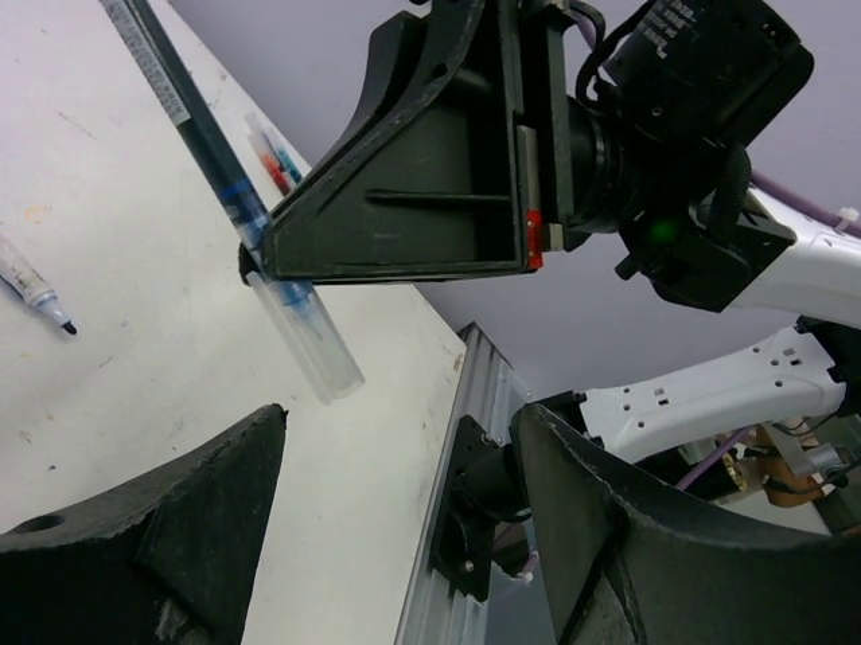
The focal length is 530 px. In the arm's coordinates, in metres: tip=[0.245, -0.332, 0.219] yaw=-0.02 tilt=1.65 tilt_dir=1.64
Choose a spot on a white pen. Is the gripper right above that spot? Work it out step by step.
White pen: pixel (16, 269)
Where the gripper would land: (86, 615)
Offset right in the picture ≈ -0.118 m
Offset up in the picture ≈ 0.145 m
Picture right, in the arm's axes = (cos(yaw), sin(yaw)) = (cos(-0.02), sin(-0.02)) = (1.000, -0.020)
Picture up, in the arm's axes = (-sin(yaw), cos(yaw)) = (0.020, 1.000)
Move = offset right · picture right + offset up · picture up = -0.118 · (1.000, -0.020) + 0.145 · (0.020, 1.000) = (-0.115, 0.147) m
New position = tip + move = (0.245, -0.332) + (-0.115, 0.147) = (0.130, -0.185) m
Distance to move = √((-0.115)² + 0.147²) = 0.187 m
Lined up (within 0.02 m)? 0.187 ≥ 0.02, so no
